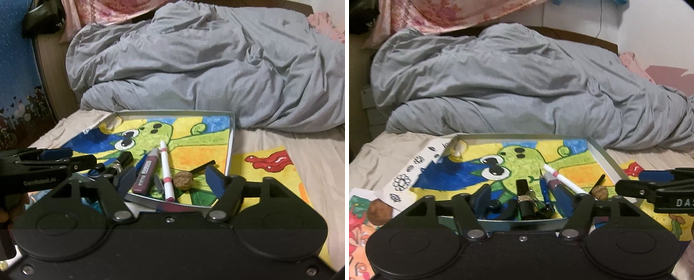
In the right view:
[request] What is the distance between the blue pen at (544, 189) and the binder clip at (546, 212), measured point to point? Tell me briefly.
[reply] 5.4 cm
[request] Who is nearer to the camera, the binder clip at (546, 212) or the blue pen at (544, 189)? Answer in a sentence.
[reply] The binder clip is closest.
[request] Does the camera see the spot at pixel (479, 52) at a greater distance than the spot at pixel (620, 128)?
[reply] yes
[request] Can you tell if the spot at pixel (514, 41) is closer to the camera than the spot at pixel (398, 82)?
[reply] no
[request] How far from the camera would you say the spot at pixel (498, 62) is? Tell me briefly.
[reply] Close to 41.6 cm.
